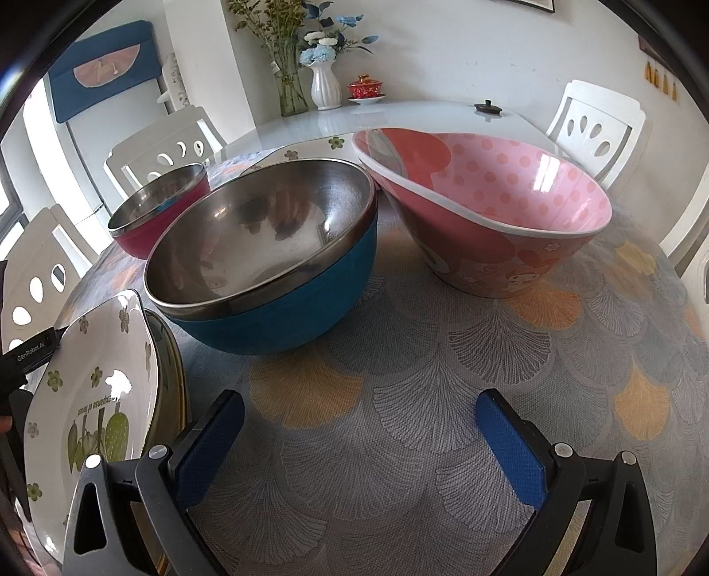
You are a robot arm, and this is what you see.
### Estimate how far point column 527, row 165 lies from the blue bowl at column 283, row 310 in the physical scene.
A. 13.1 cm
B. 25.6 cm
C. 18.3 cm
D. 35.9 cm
C

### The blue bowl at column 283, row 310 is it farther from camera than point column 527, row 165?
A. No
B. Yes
A

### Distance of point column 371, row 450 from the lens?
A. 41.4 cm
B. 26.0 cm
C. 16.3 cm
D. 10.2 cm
D

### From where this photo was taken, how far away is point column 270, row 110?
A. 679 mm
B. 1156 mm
A

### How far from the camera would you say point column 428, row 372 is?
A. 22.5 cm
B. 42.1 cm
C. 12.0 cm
C

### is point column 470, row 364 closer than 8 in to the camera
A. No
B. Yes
B

